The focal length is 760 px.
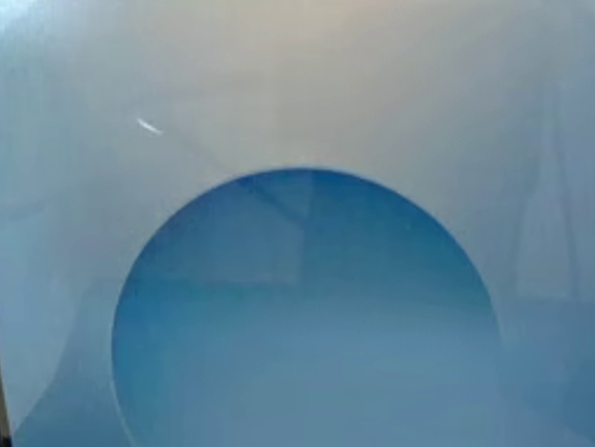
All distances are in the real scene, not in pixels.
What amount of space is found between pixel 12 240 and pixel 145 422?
25 millimetres

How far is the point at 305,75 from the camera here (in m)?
0.077

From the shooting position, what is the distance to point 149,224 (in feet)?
0.268

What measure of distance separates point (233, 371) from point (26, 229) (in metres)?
0.027

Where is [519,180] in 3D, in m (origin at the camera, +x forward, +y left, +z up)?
(0.077, -0.023, 0.004)

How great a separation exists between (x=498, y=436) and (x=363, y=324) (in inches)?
0.78

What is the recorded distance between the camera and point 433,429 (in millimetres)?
82

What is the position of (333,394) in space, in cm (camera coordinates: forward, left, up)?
(8.3, -0.4, -1.9)

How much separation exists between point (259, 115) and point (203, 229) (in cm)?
1.3

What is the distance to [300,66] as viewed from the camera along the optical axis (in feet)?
0.254

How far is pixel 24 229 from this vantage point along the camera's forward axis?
0.274ft

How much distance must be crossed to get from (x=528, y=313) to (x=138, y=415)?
45 mm

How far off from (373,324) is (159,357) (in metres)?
0.024

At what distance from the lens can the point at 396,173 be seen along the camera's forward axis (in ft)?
0.256

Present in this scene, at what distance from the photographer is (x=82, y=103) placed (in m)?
0.081

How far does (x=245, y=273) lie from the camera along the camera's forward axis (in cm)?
8.1

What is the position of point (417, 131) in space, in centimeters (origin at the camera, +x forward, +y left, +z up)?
(7.7, -1.2, 0.9)

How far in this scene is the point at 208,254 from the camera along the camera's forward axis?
0.081m
